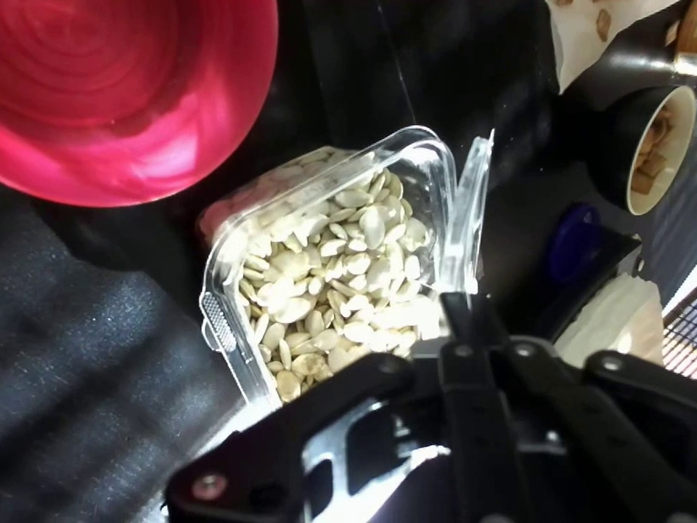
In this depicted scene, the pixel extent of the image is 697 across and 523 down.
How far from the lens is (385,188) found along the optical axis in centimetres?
28.3

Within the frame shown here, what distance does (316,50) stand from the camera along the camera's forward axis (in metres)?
0.275

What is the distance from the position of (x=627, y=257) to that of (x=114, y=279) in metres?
0.532

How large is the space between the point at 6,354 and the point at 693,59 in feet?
2.081

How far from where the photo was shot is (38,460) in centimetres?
26.4

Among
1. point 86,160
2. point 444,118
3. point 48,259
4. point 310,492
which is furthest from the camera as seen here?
point 444,118

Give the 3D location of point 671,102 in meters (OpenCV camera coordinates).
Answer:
(0.286, -0.141, 0.461)

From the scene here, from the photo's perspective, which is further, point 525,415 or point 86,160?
point 86,160

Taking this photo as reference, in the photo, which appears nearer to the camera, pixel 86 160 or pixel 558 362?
pixel 558 362

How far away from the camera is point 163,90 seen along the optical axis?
23.0 cm

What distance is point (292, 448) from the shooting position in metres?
0.094

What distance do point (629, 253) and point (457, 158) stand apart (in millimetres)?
307

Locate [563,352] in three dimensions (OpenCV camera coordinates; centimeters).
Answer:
(22.2, 9.4, 53.9)

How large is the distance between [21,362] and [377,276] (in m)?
0.171

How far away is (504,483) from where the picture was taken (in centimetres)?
7.5

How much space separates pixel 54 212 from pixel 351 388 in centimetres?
17.3

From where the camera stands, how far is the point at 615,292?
560mm

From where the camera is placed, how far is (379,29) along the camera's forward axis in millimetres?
295

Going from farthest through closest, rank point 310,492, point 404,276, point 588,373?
point 404,276 > point 588,373 > point 310,492

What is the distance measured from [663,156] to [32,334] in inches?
20.61

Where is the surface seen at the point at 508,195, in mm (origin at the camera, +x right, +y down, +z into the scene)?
(136, -56, 446)

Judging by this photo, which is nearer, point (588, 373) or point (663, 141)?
point (588, 373)

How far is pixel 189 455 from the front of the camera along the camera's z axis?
0.325 metres
